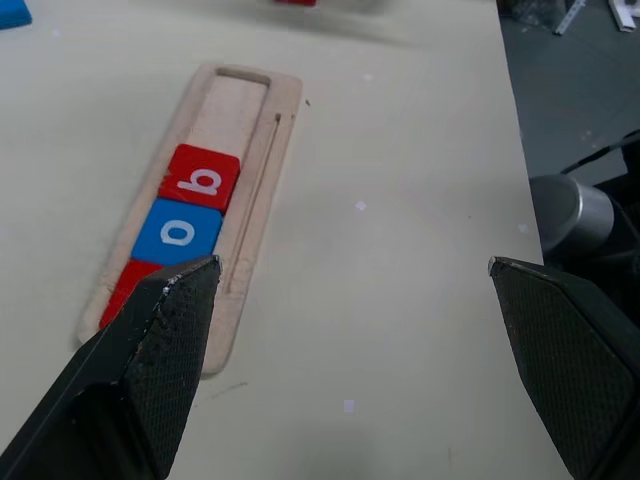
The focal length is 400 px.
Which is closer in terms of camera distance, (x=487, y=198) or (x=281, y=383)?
(x=281, y=383)

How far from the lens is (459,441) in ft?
0.494

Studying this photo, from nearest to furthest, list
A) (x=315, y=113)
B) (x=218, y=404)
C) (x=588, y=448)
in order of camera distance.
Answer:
1. (x=588, y=448)
2. (x=218, y=404)
3. (x=315, y=113)

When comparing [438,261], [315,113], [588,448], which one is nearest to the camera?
[588,448]

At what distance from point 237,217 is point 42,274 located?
0.085 m

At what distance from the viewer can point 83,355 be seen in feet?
0.204

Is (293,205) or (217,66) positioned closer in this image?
(293,205)

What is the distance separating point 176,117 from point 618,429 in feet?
0.700

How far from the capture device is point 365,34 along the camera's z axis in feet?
0.838

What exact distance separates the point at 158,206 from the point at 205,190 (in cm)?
2.2

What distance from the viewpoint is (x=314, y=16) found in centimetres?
25.7

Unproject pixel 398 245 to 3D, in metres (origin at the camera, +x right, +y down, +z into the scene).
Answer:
(0.038, 0.002, 0.189)

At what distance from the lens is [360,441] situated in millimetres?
148

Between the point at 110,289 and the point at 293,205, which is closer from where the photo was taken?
the point at 110,289

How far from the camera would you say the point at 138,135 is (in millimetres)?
203

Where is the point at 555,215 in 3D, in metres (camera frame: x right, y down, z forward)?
(0.203, -0.022, 0.337)

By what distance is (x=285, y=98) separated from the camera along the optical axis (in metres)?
0.217

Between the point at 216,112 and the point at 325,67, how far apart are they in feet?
0.243

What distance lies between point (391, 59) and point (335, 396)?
203mm

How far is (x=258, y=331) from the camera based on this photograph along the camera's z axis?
16.3 centimetres

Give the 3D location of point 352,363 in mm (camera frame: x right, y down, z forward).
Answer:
(14, 50, 161)

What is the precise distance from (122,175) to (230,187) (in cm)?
5.5

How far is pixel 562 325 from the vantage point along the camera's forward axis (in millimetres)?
73
